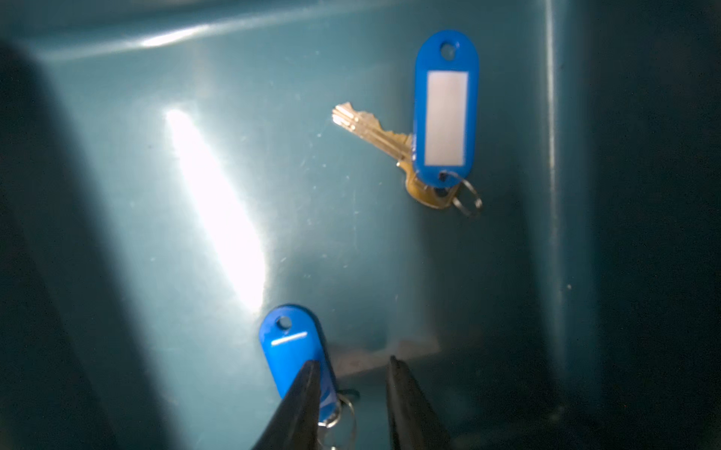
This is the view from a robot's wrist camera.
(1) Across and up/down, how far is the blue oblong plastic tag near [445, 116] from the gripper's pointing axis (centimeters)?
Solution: The gripper should go 3.1 cm right and 8.1 cm up.
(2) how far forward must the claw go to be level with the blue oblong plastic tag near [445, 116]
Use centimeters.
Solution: About 3.2 cm, forward only.
